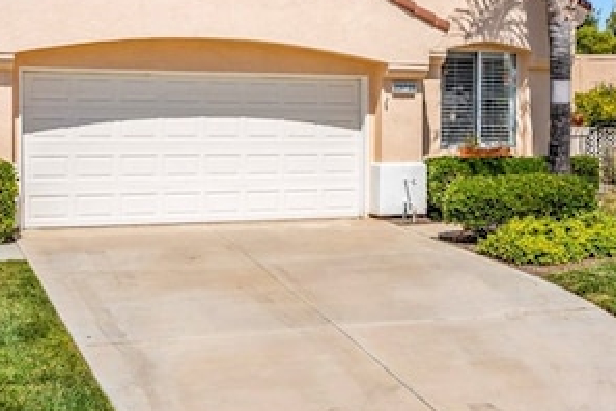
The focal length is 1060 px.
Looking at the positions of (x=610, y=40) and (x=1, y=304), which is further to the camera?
(x=610, y=40)

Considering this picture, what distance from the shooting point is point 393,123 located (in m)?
16.4

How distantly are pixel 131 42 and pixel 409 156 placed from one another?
463 cm

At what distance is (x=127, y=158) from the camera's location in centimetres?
1516

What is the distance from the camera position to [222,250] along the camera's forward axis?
13378mm

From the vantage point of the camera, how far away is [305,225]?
15.7m

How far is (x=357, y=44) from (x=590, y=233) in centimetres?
479

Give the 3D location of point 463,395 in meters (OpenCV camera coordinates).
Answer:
(1.15, 1.39, 7.88)

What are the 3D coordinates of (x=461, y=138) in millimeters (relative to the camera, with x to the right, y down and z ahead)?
(2638, -1154, 18028)

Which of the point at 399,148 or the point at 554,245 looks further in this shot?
the point at 399,148

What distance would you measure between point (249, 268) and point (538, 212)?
166 inches

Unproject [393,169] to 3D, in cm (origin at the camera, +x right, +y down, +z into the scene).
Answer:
(132, -56, 1630)

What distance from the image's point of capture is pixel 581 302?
1046 centimetres

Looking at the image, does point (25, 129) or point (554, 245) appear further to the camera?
point (25, 129)

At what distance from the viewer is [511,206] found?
13.8m

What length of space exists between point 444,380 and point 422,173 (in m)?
8.54

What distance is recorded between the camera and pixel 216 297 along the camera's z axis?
1074 cm

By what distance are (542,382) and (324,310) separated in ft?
8.92

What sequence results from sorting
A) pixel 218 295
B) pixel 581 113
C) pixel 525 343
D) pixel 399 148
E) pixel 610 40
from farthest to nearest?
pixel 610 40, pixel 581 113, pixel 399 148, pixel 218 295, pixel 525 343

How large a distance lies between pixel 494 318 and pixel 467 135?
847cm

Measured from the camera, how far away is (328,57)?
629 inches

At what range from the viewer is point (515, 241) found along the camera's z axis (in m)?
12.6

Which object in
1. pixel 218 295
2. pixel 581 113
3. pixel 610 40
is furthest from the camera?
pixel 610 40
